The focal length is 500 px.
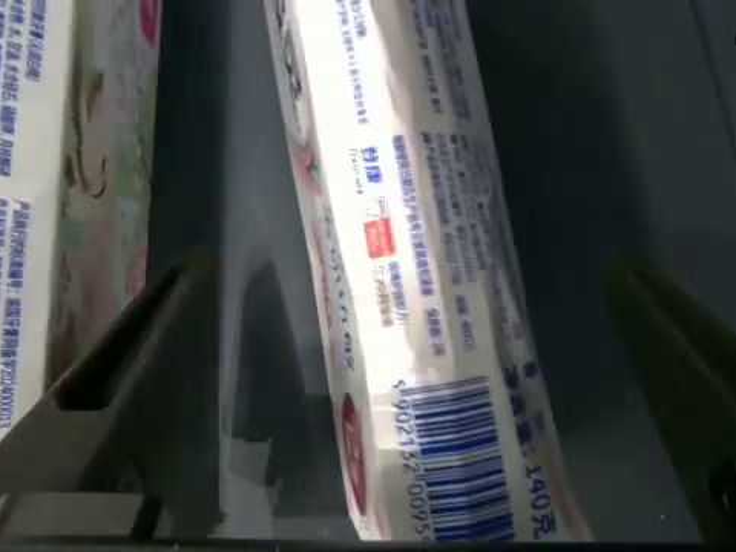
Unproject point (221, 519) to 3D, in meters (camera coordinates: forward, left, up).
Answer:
(0.153, 0.045, -0.074)

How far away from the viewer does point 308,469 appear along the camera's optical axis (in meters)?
0.160

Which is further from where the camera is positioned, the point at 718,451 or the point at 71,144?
the point at 71,144

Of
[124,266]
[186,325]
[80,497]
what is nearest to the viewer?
[80,497]

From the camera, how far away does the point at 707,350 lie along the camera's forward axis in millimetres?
85

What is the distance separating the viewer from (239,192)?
0.551 ft

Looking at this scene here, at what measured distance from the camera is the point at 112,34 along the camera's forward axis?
13.1cm

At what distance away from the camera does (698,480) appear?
0.085 metres

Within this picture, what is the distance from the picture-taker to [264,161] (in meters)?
0.169

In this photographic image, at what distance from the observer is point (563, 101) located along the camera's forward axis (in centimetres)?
20.7

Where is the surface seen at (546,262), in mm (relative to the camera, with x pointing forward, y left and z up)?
(194, -69, 5)

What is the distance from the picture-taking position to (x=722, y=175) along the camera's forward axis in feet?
0.654

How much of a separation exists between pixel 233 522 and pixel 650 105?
0.224 metres

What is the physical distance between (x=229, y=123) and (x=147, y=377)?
11.1 centimetres

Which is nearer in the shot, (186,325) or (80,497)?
(80,497)

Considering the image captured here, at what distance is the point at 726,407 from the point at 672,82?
0.593ft

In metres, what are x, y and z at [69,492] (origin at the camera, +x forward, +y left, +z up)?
(0.063, 0.037, -0.027)

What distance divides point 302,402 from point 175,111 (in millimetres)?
107

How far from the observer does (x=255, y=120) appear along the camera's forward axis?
0.562 feet

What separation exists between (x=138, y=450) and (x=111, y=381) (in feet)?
0.040

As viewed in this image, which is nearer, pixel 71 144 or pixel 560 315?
pixel 71 144

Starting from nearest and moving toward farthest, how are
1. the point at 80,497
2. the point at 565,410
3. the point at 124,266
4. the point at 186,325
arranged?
the point at 80,497 → the point at 186,325 → the point at 124,266 → the point at 565,410

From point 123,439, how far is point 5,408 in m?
0.029
